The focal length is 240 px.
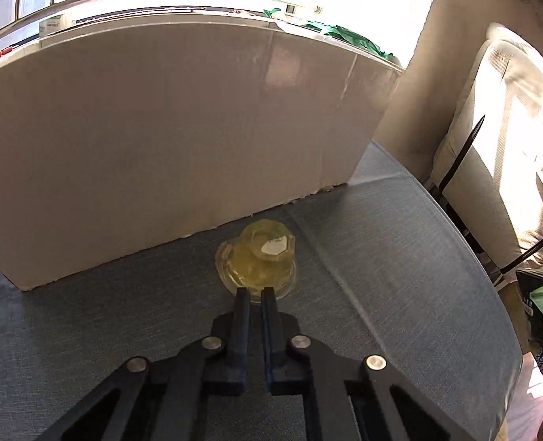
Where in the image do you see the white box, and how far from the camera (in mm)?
(164, 136), 84 mm

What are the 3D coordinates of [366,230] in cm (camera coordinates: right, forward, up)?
(7.9, 19.1, -0.7)

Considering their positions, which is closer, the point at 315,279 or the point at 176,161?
the point at 176,161

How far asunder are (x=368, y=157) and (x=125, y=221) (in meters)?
0.274

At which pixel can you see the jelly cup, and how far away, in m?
(259,261), 0.119 m

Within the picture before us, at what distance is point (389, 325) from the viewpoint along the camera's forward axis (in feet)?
0.452

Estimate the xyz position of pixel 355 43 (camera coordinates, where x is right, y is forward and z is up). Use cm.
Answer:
(20.6, 43.6, 41.8)

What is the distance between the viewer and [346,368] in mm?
66

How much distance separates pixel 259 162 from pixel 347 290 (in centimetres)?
9.7

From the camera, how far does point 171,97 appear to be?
73 millimetres

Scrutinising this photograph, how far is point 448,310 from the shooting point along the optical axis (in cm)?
15.8

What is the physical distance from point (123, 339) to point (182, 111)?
0.360ft

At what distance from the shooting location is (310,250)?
0.532 feet

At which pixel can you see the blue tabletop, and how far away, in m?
(398,259), 0.179 m

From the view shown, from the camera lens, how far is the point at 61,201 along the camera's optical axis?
0.072 metres

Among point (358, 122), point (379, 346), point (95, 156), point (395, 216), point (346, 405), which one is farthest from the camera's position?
point (395, 216)

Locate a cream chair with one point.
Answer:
(516, 136)

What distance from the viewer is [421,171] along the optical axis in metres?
0.991

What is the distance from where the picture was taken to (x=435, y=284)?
172mm

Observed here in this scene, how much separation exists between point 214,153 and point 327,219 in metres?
0.110

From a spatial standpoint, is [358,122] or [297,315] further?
[358,122]
